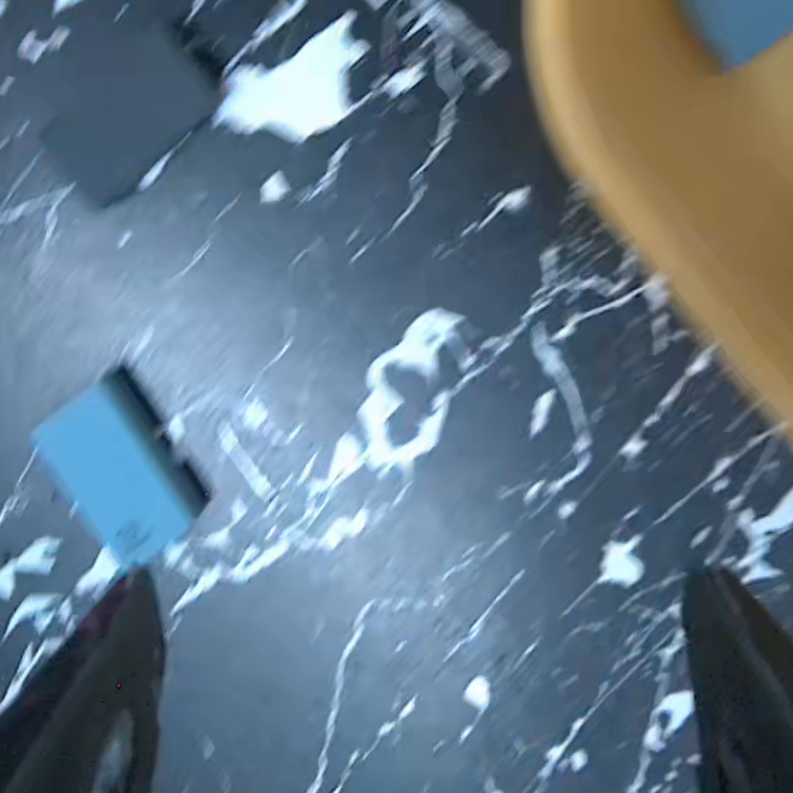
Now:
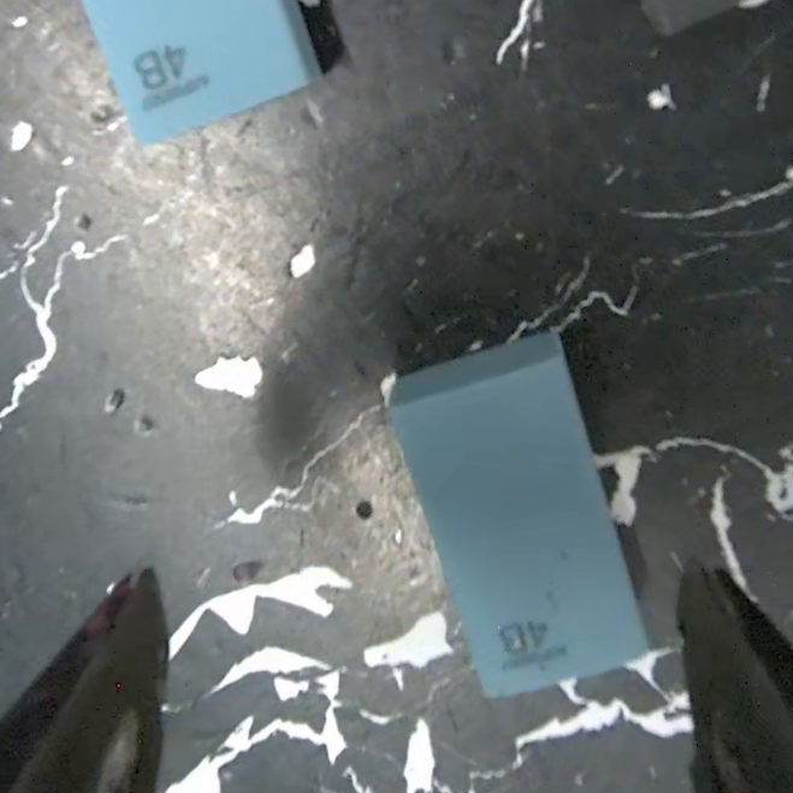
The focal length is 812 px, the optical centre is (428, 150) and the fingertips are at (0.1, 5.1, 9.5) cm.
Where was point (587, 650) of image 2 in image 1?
[164, 531]
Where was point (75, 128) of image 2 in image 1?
out of view
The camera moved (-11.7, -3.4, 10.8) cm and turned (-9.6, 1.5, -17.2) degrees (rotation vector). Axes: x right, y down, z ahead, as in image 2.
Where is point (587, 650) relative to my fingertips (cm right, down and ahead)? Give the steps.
In image 1: (164, 531)
Lens distortion: small
With the camera's turn undone = (164, 531) rotated by (9.6, -1.5, 17.2) degrees = (78, 289)
Disparity in x = 78 − 587 = -509 px
Pixels from centre = 78 − 428 = -350 px
Depth = (focal length × move right − pixels from centre × move ahead) ÷ disparity = (812 × (-11.7) − (-350) × 10.8) ÷ (-509) = (-9500.4 − (-3780)) ÷ (-509) = -5720.4 ÷ (-509) = 11.2 cm
Right of the camera ≈ 2.2 cm
Down from the camera ≈ 6.4 cm
Offset = (right, down, depth) − fingertips = (2.2, 6.4, 11.2) − (0.1, 5.1, 9.5) = (2.1, 1.3, 1.7) cm
If I closed now, would that point be between the fingertips? no
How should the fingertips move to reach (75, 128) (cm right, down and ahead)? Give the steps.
In image 1: out of view, so can't triangulate
Estimated depth ≈ 11.5 cm
Right of the camera = (x − centre x) × depth ÷ focal length = (75 − 428) × 11.5 ÷ 812 = -5.0 cm
Down from the camera = (y − centre y) × depth ÷ focal length = (128 − 150) × 11.5 ÷ 812 = -0.3 cm
Offset = (right, down, depth) − fingertips = (-5.0, -0.3, 11.5) − (0.1, 5.1, 9.5) = (-5.1, -5.4, 2.0) cm
If I closed now, would that point be between the fingertips? no
